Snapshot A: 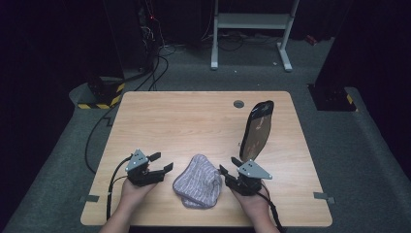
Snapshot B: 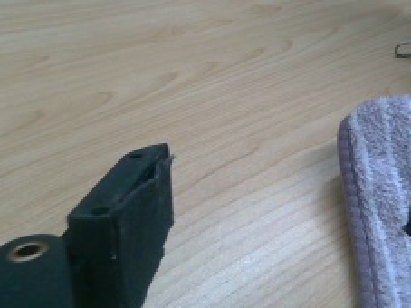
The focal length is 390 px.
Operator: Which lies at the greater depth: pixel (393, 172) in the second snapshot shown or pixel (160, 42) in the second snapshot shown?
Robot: Pixel (160, 42) in the second snapshot shown is farther.
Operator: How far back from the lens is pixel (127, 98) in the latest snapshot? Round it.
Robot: I'd say 26 cm.
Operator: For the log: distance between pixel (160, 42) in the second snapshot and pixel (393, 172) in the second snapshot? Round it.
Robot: Best guess: 21 cm.
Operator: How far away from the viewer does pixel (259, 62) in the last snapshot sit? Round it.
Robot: Roughly 31 cm from the viewpoint.
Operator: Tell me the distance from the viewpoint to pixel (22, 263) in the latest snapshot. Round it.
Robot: Somewhere near 7 cm.
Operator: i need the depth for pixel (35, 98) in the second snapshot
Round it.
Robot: About 26 cm from the camera.
